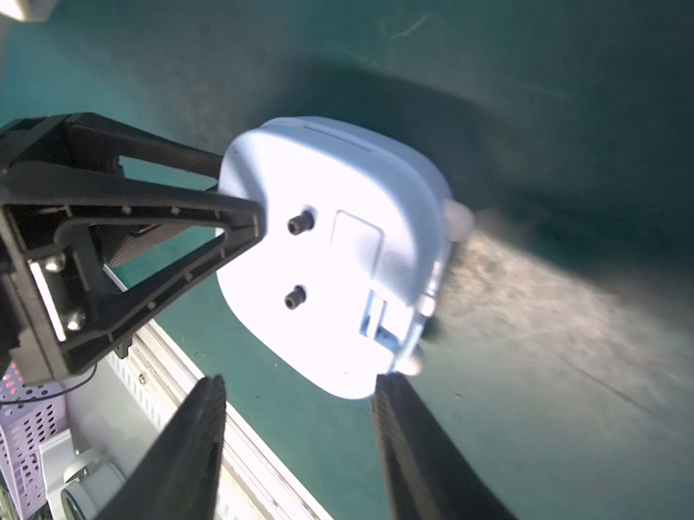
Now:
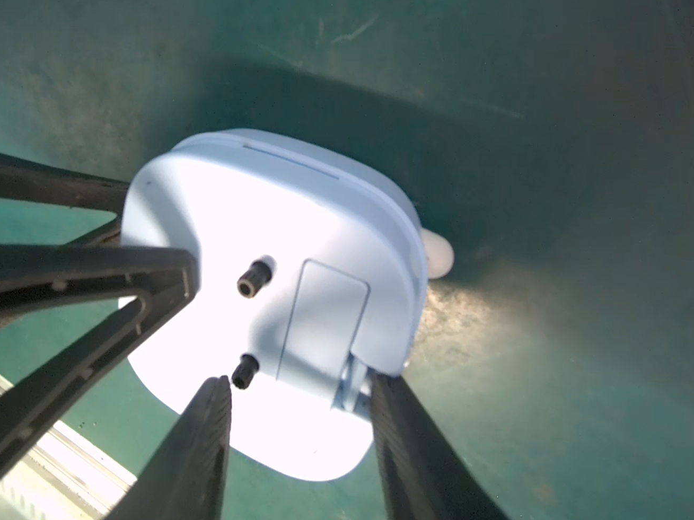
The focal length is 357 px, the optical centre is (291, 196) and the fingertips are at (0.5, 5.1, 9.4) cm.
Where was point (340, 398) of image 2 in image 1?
[364, 327]
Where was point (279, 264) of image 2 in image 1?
[319, 213]
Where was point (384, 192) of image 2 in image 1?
[410, 164]
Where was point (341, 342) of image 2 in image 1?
[364, 279]
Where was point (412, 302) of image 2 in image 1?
[419, 250]
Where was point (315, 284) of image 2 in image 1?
[345, 230]
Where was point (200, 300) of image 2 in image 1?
[267, 242]
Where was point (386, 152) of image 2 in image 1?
[431, 136]
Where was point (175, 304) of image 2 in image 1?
[249, 241]
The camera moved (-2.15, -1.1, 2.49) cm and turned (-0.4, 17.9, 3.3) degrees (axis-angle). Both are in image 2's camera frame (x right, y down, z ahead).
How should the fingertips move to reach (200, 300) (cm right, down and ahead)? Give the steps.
Match in image 1: (267, 242)
Lens distortion: small
Without the rotation = (267, 242) rotated by (0.4, -17.9, -3.3) degrees = (152, 247)
Parallax in y = 247 − 300 = -53 px
Pixels from centre = 247 − 196 = 51 px
Depth = (focal length × move down − pixels from centre × move ahead) ÷ parallax = (357 × (-1.1) − 51 × 2.49) ÷ (-53) = (-392.7 − 126.99) ÷ (-53) = -519.69 ÷ (-53) = 9.8 cm
Right of the camera ≈ -2.5 cm
Down from the camera ≈ 2.7 cm
From the fingertips = (right, down, depth) − fingertips = (-2.5, 2.7, 9.8) − (0.5, 5.1, 9.4) = (-3.0, -2.4, 0.4) cm
If I closed now, would that point be between the fingertips? no
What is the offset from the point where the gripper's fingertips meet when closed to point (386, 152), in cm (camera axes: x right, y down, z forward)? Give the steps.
Match in image 1: (431, 136)
Lens distortion: small
Without the rotation = (431, 136) rotated by (0.4, -17.9, -3.3) degrees = (310, 133)
Parallax in x = 310 − 386 = -76 px
Pixels from centre = 310 − 291 = 19 px
Depth = (focal length × move right − pixels from centre × move ahead) ÷ parallax = (357 × (-2.15) − 19 × 2.49) ÷ (-76) = (-767.55 − 47.31) ÷ (-76) = -814.86 ÷ (-76) = 10.7 cm
Right of the camera = (x − centre x) × depth ÷ focal length = (386 − 291) × 10.7 ÷ 357 = 2.8 cm
Down from the camera = (y − centre y) × depth ÷ focal length = (152 − 196) × 10.7 ÷ 357 = -1.3 cm
From the fingertips = (right, down, depth) − fingertips = (2.8, -1.3, 10.7) − (0.5, 5.1, 9.4) = (2.3, -6.4, 1.3) cm
If I closed now, would that point be between the fingertips? no
